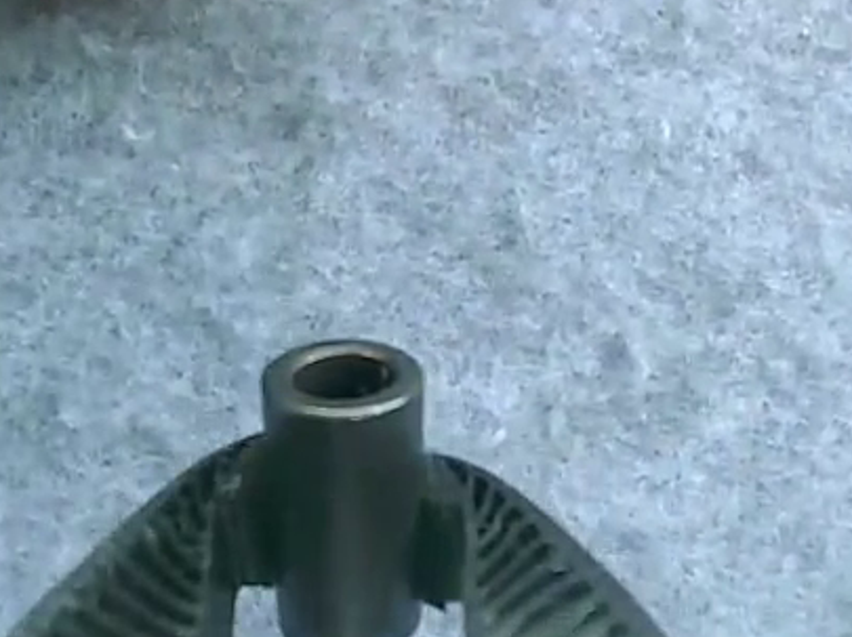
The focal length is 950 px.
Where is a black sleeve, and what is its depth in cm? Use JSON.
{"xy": [343, 421], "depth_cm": 10.2}
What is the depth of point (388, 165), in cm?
17.3
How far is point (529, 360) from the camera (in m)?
0.163
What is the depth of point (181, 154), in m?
0.174
